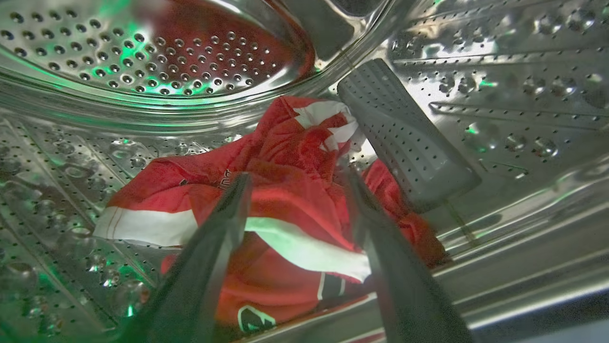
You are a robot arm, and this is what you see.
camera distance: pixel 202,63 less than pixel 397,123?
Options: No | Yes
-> No
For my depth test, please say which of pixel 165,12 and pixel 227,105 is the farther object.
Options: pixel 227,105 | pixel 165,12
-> pixel 227,105
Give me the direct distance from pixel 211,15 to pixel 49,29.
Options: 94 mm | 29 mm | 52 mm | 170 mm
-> 170 mm
